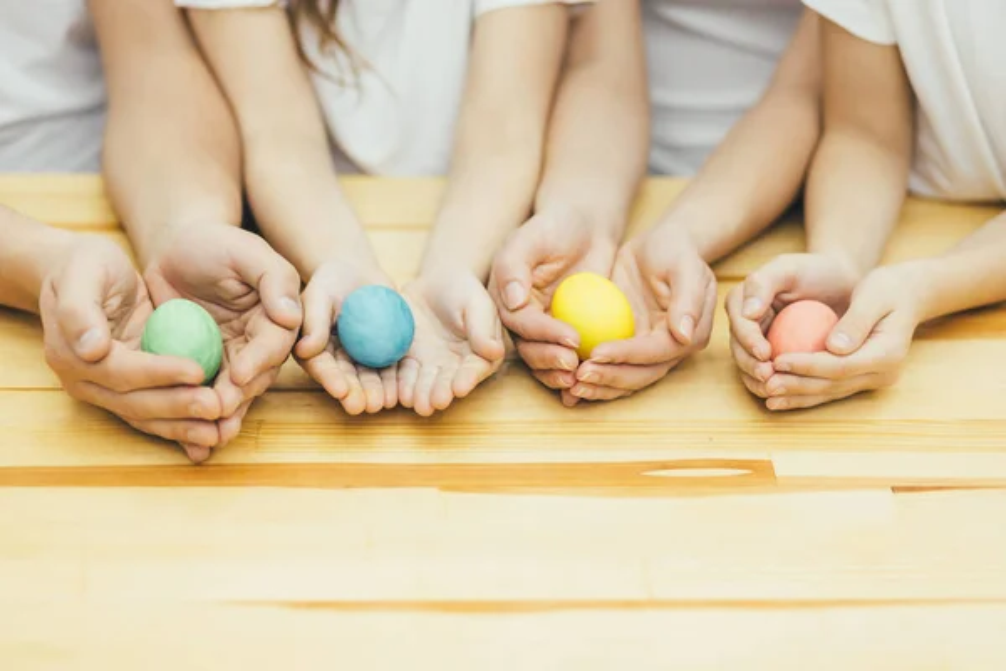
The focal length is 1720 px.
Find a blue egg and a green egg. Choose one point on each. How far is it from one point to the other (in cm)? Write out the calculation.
Blue egg: at (376, 326), depth ≈ 101.7 cm
Green egg: at (185, 336), depth ≈ 98.9 cm
Difference in the image plane ≈ 10.8 cm
Depth difference = 101.7 − 98.9 = 2.8 cm
Straight-line distance = √(difference in the image plane² + depth difference²) = √(10.8² + 2.8²) = 11.2 cm
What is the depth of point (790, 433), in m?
1.03
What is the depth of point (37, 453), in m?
1.00
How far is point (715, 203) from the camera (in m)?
1.17
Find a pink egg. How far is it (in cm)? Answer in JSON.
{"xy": [802, 327], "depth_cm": 104.4}
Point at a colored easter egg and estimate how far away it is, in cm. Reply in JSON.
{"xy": [594, 311], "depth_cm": 105.2}
